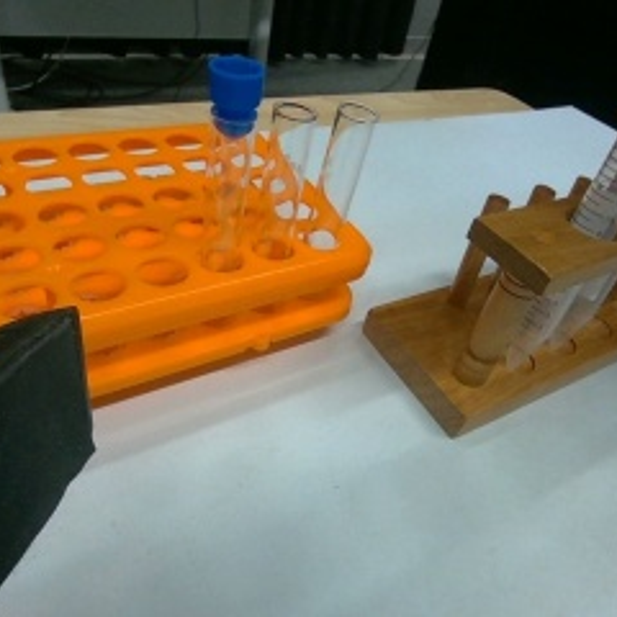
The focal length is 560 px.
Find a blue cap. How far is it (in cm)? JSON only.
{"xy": [237, 70], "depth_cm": 16.6}
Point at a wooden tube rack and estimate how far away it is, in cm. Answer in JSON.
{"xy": [548, 258], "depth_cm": 18.0}
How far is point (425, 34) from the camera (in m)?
2.625
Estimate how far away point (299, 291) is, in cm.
21.9
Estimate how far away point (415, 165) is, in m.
0.408
